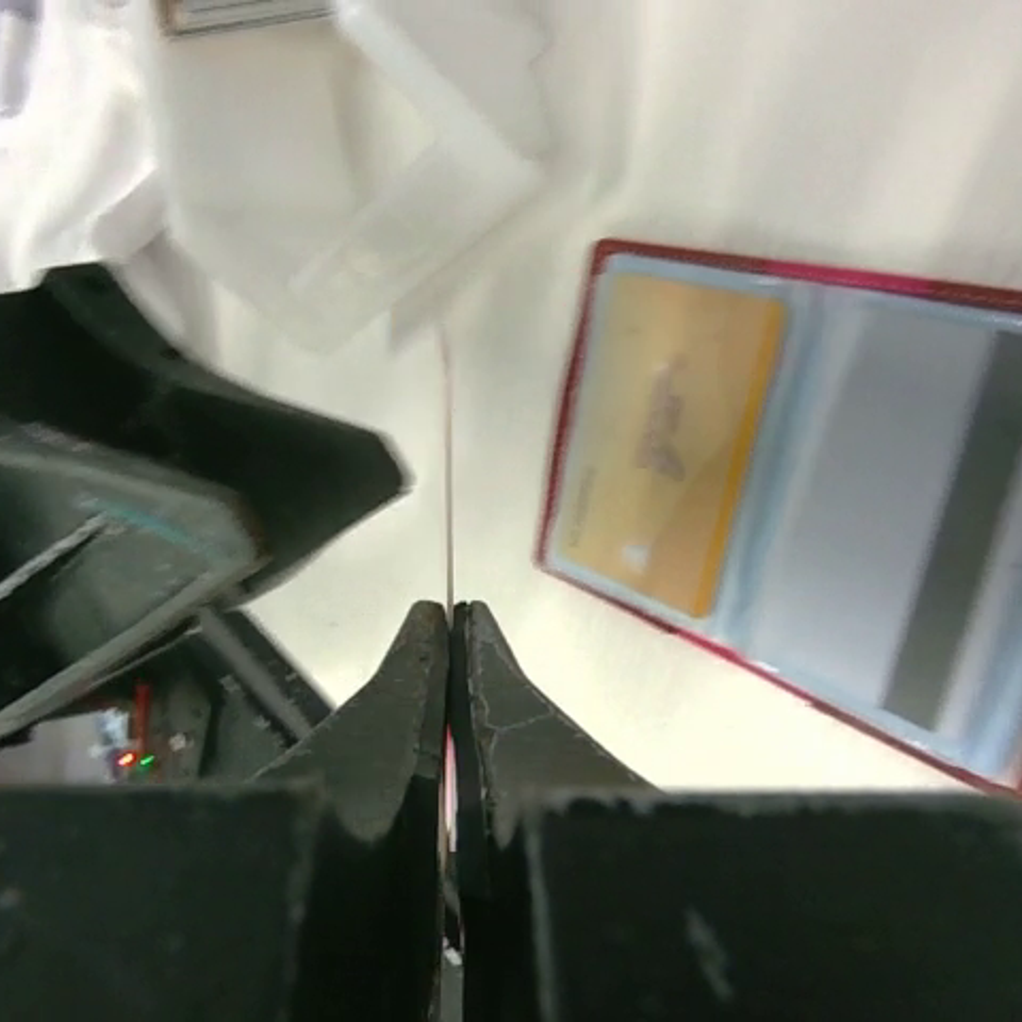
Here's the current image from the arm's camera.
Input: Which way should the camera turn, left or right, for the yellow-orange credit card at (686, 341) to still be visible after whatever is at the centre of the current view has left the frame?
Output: Right.
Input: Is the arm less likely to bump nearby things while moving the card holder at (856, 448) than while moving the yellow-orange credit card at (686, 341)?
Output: No.
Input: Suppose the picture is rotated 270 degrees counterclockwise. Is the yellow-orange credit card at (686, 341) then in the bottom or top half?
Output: Bottom.
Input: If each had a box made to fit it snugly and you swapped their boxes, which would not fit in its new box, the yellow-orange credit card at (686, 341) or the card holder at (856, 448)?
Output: The card holder.
